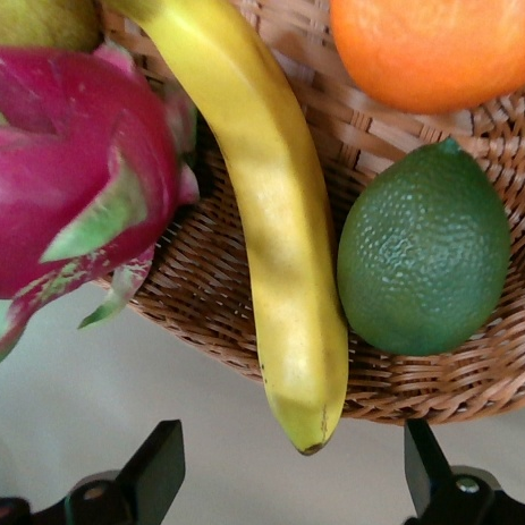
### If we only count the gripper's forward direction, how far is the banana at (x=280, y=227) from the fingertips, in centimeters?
roughly 2.3 centimeters

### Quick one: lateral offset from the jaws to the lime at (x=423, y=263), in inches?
1.8 inches to the right

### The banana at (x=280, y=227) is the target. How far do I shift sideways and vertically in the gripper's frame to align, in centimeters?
0.6 centimeters to the left and 7.6 centimeters up

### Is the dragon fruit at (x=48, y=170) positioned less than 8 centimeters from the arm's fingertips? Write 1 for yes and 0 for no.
0

